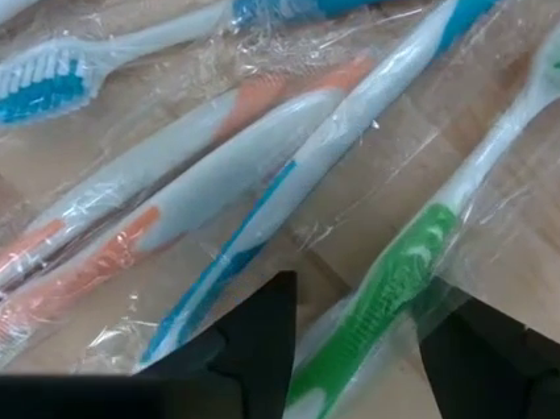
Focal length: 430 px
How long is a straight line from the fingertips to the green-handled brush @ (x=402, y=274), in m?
0.023 m
